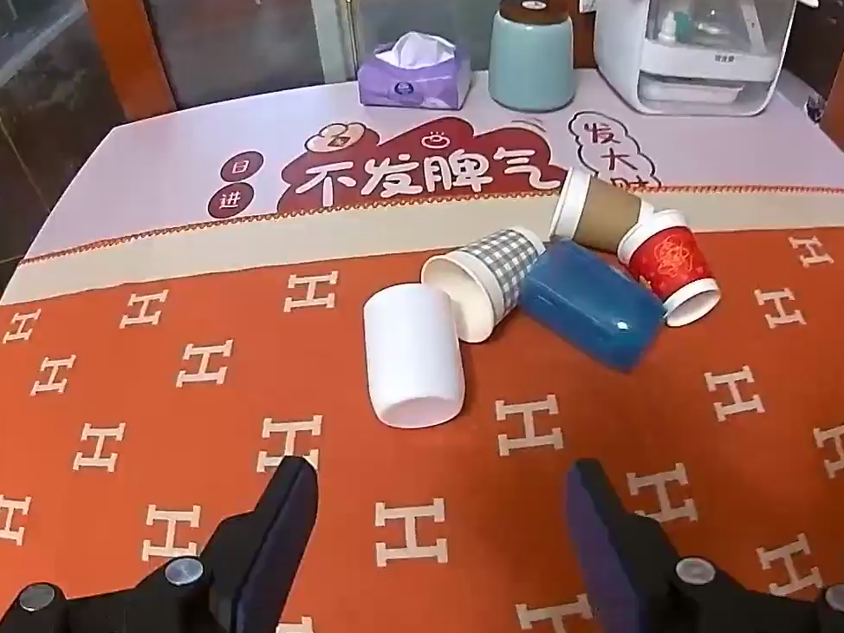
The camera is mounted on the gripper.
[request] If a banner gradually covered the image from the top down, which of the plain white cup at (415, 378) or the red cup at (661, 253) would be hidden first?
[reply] the red cup
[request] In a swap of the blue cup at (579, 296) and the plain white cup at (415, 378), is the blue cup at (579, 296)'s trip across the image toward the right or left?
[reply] left
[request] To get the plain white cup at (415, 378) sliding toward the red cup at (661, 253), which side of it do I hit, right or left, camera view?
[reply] left
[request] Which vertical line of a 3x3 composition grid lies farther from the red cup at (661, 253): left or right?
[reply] left
